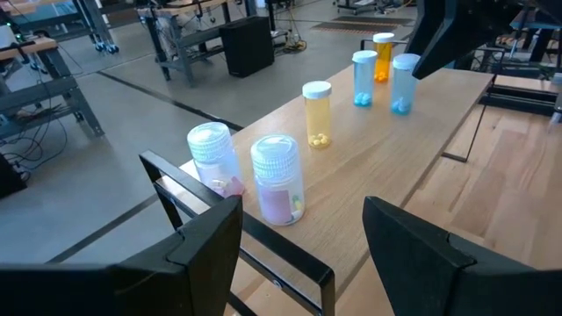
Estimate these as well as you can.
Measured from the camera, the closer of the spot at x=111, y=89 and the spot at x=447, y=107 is the spot at x=447, y=107.
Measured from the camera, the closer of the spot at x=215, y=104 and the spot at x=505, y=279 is the spot at x=505, y=279.
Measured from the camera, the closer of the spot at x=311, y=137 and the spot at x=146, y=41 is the spot at x=311, y=137.
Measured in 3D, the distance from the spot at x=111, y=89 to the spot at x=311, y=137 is 4.03m.
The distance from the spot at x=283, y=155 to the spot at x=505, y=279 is 0.15m.
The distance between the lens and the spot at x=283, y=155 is 0.19m.
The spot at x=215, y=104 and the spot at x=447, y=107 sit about 2.68m from each other.
